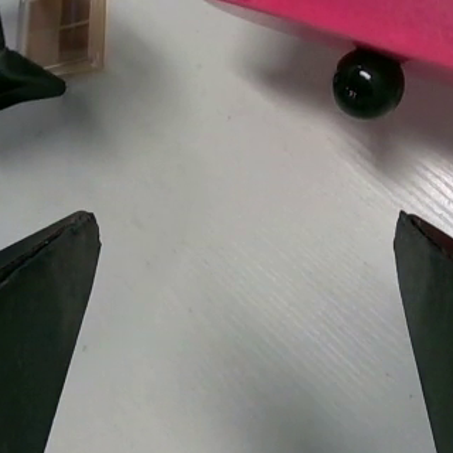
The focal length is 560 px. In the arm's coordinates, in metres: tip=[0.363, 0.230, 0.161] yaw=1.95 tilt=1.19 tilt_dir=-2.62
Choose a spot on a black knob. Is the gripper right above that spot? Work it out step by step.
Black knob: pixel (368, 85)
Going straight down, the gripper lands at: (353, 272)
Offset right in the image ≈ 0.023 m
Offset up in the image ≈ 0.067 m
Image right, in the arm's axes = (cos(yaw), sin(yaw)) = (cos(1.95), sin(1.95)) = (-0.370, 0.929)
Image up, in the arm's axes = (-sin(yaw), cos(yaw)) = (-0.929, -0.370)
Move = offset right × image right + offset up × image up = 0.023 × (-0.370, 0.929) + 0.067 × (-0.929, -0.370) = (-0.071, -0.003) m
Target = tip + move = (0.363, 0.230) + (-0.071, -0.003) = (0.292, 0.227) m
Distance to move = √((-0.071)² + (-0.003)²) = 0.071 m
Lined up (within 0.02 m)? 0.071 ≥ 0.02, so no
